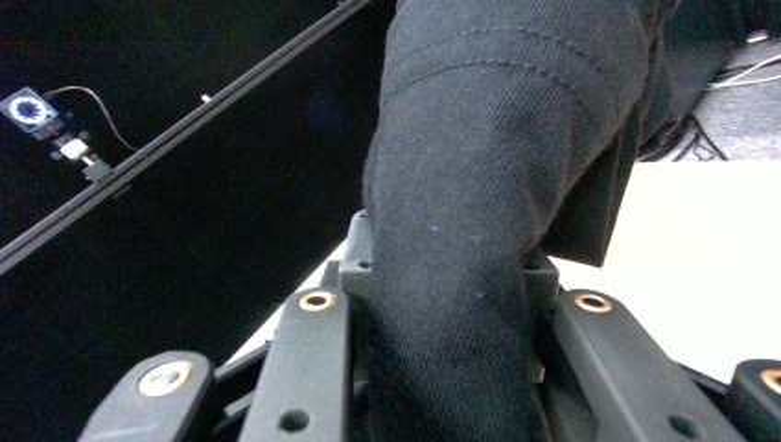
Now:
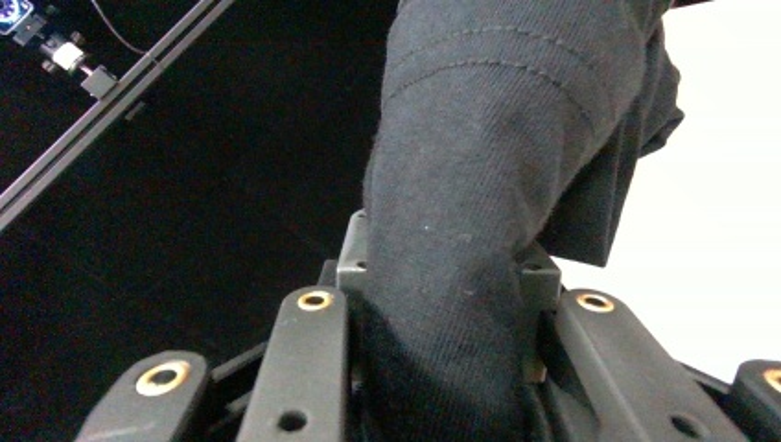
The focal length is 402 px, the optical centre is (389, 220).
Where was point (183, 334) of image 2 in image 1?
hidden
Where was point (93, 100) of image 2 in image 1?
[88, 182]
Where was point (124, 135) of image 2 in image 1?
[111, 211]
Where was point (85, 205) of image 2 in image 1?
[63, 267]
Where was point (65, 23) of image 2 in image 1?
[76, 124]
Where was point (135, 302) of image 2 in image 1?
[90, 356]
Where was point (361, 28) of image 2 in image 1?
[309, 138]
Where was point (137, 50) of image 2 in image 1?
[132, 147]
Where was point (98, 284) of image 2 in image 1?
[59, 338]
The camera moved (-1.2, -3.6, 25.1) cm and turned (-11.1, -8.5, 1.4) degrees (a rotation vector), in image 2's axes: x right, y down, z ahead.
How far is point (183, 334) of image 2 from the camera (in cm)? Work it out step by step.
Same point in image 1: hidden, so can't triangulate
Depth by eye ≈ 96.2 cm
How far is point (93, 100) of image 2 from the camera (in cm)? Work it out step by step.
Same point in image 1: (88, 182)
Lens distortion: small
Corrected for the turn = (88, 182) rotated by (11.1, 8.5, -1.4) degrees = (163, 115)
Shift in x = 163 − 93 = 70 px
Pixels from centre = 163 − 389 = -226 px
Depth = (focal length × move right − pixels from centre × move ahead) / shift = (402 × (-1.2) − (-226) × 25.1) / 70 = (-482.4 − (-5672.6)) / 70 = 5190.2 / 70 = 74.1 cm
